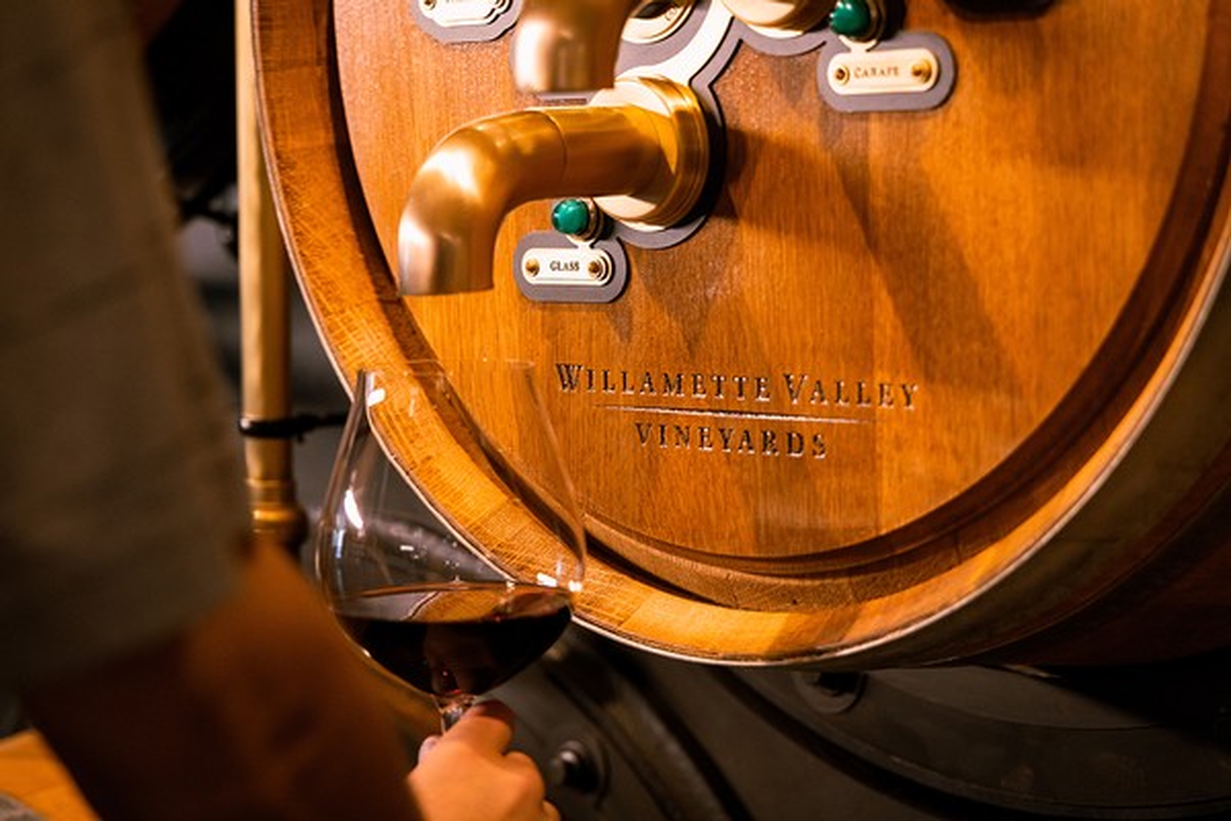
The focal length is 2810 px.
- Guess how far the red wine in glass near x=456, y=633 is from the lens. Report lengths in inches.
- 41.3 inches
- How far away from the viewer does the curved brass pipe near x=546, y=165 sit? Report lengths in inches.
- 43.7 inches
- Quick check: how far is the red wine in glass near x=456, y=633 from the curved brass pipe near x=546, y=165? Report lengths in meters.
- 0.193 meters
